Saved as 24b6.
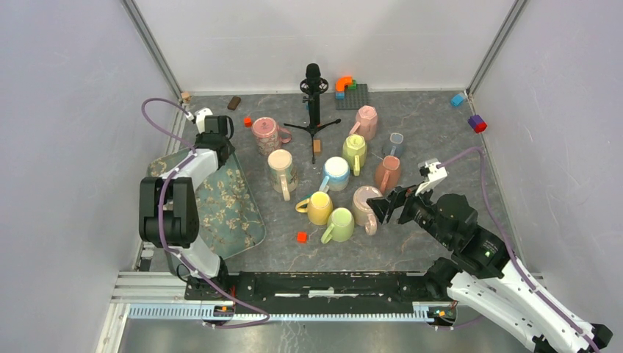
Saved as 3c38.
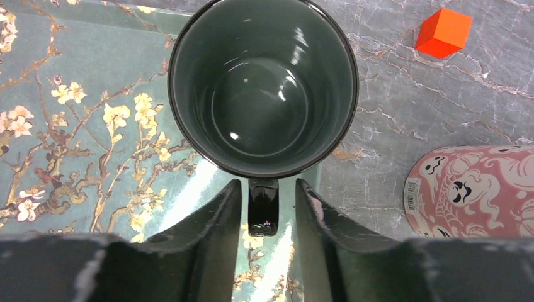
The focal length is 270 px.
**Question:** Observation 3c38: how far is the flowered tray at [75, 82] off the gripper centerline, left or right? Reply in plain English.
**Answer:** It comes to 14.6 cm left.

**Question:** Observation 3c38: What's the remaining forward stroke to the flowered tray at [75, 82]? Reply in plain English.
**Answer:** 9.2 cm ahead.

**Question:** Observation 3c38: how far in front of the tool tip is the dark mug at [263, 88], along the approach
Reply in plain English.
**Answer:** 5.4 cm or so.

